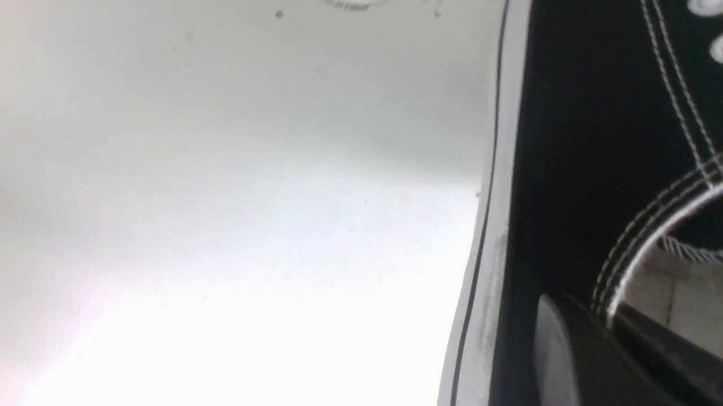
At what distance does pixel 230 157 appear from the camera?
344 millimetres

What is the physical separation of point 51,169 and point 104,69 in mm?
77

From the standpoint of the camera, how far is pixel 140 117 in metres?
0.344

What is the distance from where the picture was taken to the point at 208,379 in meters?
0.351

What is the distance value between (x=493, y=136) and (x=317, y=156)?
117 mm

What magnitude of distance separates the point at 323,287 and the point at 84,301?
0.537ft

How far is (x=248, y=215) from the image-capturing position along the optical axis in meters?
0.345

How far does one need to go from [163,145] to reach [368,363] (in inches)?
7.96

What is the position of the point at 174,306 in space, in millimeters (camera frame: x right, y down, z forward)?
(-128, 67, 349)

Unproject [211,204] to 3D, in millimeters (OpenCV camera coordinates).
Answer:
(-102, -2, 346)

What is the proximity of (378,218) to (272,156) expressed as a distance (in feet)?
0.271

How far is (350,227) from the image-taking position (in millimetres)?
344

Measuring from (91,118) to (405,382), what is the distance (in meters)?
0.276

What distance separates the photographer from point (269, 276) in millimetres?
347

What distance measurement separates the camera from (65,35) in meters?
0.342

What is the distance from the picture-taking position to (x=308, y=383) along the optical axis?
1.146 feet

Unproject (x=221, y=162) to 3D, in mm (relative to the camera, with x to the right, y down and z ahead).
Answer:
(-95, -31, 344)

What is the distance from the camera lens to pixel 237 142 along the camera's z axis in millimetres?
344
